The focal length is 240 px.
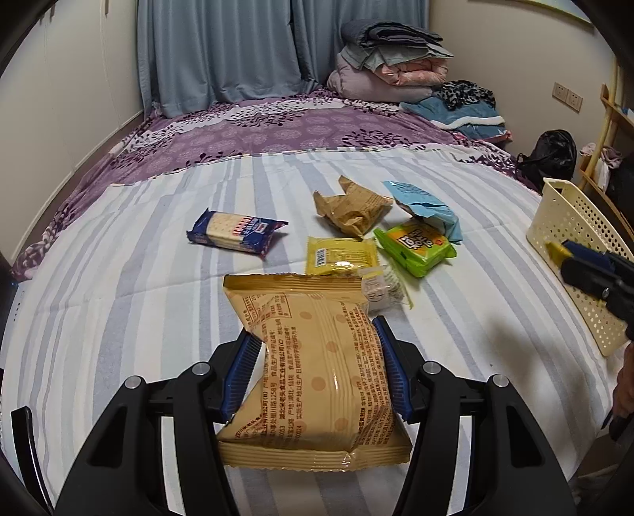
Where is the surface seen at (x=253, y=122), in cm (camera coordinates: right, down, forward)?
(-24.6, -56.1, 85.7)

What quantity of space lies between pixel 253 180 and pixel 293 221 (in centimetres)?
17.2

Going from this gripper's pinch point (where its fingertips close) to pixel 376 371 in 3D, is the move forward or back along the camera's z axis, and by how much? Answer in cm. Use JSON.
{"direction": "back", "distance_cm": 4.6}

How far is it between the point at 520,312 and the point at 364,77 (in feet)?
4.426

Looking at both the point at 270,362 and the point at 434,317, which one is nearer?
the point at 270,362

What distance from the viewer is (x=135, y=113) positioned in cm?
88.3

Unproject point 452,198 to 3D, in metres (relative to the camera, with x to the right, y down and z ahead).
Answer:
(0.233, -0.104, 0.355)

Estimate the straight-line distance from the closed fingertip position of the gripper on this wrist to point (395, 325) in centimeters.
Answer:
10.5

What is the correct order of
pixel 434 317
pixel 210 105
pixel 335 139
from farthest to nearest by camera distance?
pixel 210 105 → pixel 335 139 → pixel 434 317

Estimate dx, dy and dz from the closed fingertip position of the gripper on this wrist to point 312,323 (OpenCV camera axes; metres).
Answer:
(0.000, -0.010, -0.037)

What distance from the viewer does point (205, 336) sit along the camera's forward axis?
195 mm

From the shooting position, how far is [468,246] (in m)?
0.272

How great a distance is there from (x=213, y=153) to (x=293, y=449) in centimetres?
77.9

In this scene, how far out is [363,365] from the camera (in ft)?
0.278

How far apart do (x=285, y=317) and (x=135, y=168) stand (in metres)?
0.887

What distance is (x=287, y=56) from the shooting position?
1.010 metres

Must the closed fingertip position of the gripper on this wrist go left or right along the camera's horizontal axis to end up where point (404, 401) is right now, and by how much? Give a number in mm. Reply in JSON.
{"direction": "right", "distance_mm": 30}

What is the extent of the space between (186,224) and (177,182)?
29.4 cm

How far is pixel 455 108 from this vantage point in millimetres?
932

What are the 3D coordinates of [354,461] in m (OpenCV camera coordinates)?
(0.014, 0.069, 0.062)

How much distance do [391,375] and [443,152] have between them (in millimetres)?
854

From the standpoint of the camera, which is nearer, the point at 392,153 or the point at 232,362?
the point at 232,362

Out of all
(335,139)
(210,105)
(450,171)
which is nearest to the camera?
(450,171)

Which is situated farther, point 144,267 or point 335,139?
point 335,139

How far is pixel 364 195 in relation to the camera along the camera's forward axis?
285 millimetres

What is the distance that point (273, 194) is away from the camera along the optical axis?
1.204 feet

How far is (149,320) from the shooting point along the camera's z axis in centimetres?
20.0
